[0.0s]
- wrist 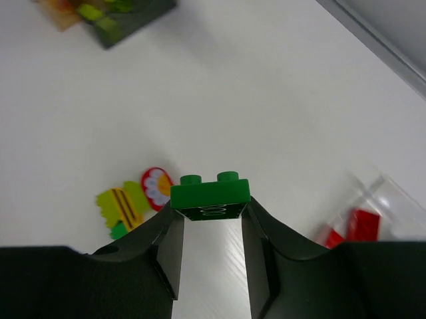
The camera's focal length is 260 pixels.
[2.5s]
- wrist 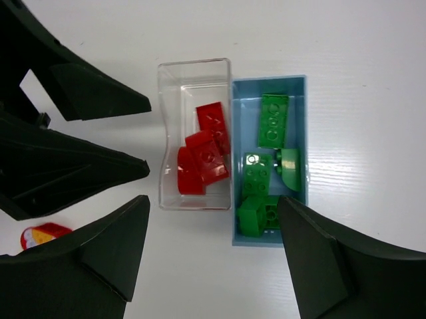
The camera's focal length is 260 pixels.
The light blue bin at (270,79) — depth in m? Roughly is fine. About 0.26 metres
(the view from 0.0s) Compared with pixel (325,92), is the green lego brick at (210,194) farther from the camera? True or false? False
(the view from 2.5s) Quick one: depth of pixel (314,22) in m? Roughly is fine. About 0.32 metres
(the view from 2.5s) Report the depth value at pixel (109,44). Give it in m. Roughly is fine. About 0.37 metres
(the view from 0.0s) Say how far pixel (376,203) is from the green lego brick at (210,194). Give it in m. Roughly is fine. About 0.36 metres
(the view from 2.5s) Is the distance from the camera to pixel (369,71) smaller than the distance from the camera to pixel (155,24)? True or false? True
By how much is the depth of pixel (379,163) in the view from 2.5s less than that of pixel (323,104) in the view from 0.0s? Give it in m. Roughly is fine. 0.11 metres
